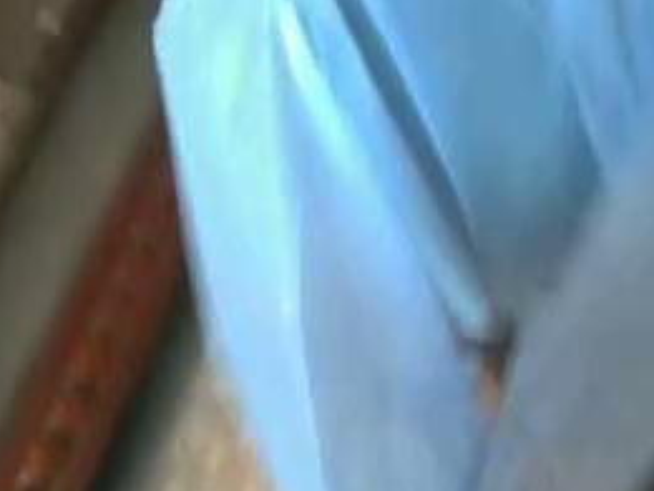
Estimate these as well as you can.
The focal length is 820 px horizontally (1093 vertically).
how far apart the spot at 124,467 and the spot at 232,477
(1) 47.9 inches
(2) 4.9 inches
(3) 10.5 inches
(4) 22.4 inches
3
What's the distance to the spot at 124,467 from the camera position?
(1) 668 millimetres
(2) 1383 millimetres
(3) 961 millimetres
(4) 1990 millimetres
3
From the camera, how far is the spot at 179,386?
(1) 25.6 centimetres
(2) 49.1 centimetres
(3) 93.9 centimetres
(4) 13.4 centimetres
3
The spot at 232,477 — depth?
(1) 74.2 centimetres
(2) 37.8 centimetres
1
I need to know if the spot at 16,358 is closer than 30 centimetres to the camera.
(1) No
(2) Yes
1
